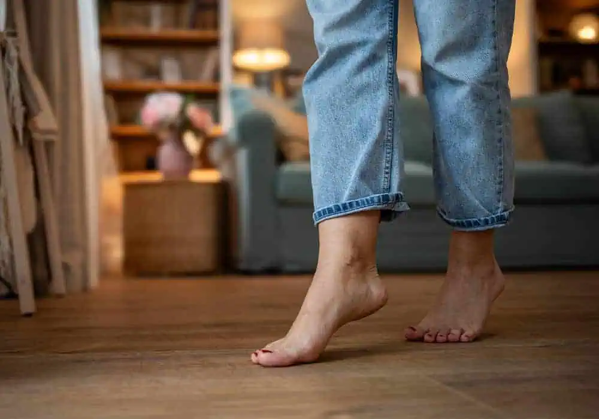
Operator: Tell me whether the rolled jean cuff at (366, 204) is closer to the camera than the wicker basket. Write 1 for yes and 0 for no.
Robot: 1
Operator: Can you tell how far point (136, 262) is from the camera, in cm?
Robot: 407
Operator: Compare point (398, 258) with point (263, 65): which one is closer to the camera?
Robot: point (398, 258)
Operator: How far from the camera would you say point (262, 193) is, in cm?
Robot: 400
